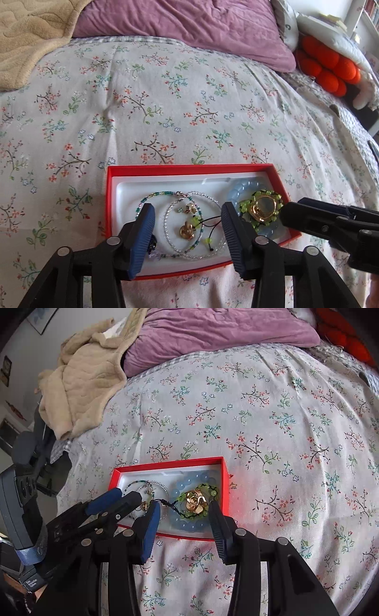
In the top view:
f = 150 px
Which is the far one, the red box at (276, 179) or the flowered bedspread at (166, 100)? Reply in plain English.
Comparing the flowered bedspread at (166, 100) and the red box at (276, 179), the more distant object is the flowered bedspread.

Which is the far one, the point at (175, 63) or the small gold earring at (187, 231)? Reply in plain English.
Comparing the small gold earring at (187, 231) and the point at (175, 63), the more distant object is the point at (175, 63).

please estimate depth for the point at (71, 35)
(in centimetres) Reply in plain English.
The point at (71, 35) has a depth from the camera of 31.3 cm.

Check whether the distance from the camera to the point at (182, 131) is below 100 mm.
no

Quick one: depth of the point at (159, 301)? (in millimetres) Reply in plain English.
The camera is separated from the point at (159, 301) by 122 mm.

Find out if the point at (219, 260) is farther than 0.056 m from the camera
yes

